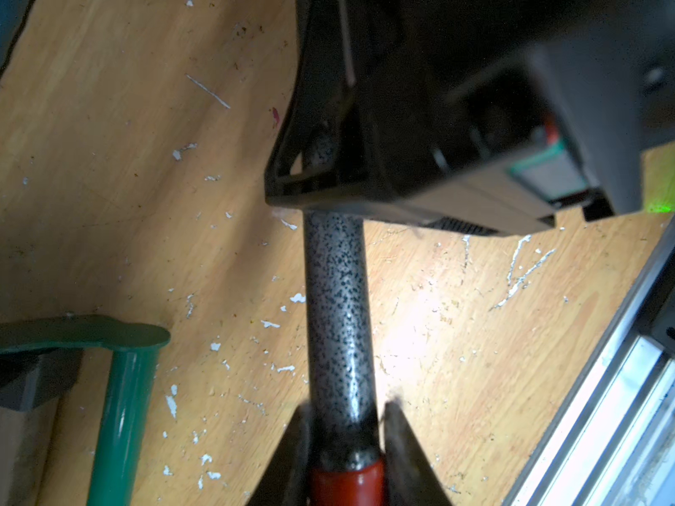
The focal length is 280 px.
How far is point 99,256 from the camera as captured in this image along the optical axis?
176 millimetres

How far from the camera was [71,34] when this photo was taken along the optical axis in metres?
0.169

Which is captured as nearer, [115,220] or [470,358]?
[115,220]

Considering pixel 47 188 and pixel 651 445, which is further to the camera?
pixel 651 445

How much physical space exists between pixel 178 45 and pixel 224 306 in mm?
153

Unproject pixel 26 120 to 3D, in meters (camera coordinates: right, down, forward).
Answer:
(-0.185, -0.074, 0.170)

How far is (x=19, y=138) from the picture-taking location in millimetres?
170

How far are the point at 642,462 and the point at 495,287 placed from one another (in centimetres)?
16.4

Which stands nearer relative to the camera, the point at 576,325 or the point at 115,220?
the point at 115,220

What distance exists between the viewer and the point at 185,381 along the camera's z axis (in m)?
0.184

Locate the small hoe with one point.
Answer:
(338, 307)

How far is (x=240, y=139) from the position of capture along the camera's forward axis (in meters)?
0.178

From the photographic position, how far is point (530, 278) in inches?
7.76

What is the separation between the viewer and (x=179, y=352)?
183mm

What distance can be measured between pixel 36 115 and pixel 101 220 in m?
0.068

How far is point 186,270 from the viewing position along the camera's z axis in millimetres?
180

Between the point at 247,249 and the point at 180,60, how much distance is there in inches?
4.49

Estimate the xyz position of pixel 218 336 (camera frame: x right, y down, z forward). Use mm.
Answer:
(-77, 51, 184)
